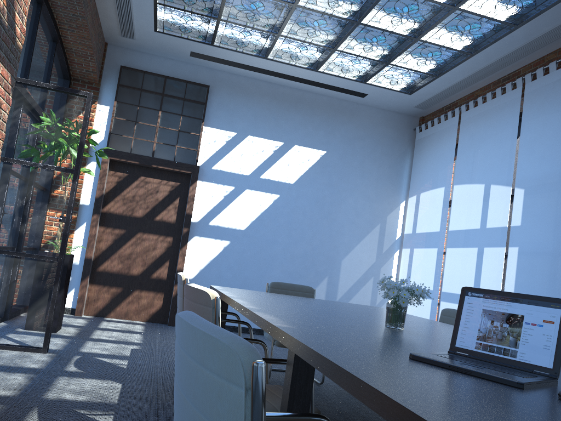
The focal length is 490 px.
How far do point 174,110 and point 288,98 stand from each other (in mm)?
1848

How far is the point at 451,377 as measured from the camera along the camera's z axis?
56.8 inches

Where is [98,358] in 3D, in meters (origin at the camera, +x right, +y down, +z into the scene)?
(-1.69, 1.20, 4.51)

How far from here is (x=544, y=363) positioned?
1621 millimetres

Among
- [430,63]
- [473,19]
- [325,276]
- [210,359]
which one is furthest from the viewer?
[325,276]

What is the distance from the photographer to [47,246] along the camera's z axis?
449 cm

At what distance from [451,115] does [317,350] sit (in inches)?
260

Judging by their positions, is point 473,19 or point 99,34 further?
point 99,34

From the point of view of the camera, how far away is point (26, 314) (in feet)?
14.5

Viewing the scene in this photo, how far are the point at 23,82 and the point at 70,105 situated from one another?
1.44ft

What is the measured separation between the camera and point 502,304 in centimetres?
179

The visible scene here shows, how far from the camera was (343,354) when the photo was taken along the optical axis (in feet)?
5.16

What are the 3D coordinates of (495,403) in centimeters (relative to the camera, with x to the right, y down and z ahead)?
(51, 42, 116)

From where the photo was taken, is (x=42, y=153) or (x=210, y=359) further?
(x=42, y=153)

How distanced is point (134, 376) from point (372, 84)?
17.7 feet

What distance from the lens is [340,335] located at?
6.91ft

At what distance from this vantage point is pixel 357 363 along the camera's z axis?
4.75 feet

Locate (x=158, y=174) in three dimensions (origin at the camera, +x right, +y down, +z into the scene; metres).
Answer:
(-1.86, -0.85, 7.37)

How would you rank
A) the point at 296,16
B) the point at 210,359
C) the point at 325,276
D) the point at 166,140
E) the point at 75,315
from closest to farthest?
the point at 210,359 → the point at 296,16 → the point at 75,315 → the point at 166,140 → the point at 325,276

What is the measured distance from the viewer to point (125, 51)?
7.28 m

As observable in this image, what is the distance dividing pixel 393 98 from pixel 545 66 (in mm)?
2523

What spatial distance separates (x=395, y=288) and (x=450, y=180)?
184 inches

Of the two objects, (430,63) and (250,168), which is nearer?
(430,63)
